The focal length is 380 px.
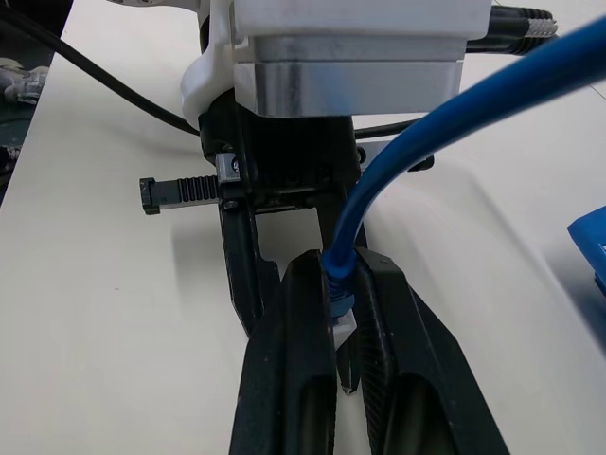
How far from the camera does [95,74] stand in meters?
0.18

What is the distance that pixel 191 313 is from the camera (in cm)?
15.3

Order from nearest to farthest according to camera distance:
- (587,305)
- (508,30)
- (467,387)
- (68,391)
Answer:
(467,387)
(508,30)
(68,391)
(587,305)

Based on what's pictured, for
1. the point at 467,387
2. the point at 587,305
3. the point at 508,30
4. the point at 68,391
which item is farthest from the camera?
the point at 587,305

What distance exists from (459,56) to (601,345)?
0.16 metres

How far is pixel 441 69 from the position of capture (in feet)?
0.24

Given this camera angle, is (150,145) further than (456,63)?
Yes

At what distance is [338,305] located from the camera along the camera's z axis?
9.9cm

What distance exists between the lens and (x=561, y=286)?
0.18m

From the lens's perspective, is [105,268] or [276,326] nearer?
[276,326]

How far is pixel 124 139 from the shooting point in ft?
0.65

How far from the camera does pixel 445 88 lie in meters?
0.08

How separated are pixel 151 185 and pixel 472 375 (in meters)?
0.12

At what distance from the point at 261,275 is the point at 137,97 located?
0.13 m

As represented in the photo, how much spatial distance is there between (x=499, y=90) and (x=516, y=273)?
16.0cm

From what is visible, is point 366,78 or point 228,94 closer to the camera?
point 366,78

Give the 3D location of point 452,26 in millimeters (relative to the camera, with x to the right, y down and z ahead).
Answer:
(29, -38, 70)

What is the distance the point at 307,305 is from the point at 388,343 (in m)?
0.02

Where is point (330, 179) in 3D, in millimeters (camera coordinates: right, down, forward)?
(11, -16, 120)

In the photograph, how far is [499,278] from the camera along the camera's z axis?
179mm

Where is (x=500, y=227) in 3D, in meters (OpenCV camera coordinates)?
(0.107, 0.000, 0.197)

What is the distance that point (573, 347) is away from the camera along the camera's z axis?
0.535ft

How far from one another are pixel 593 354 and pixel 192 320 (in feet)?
0.57
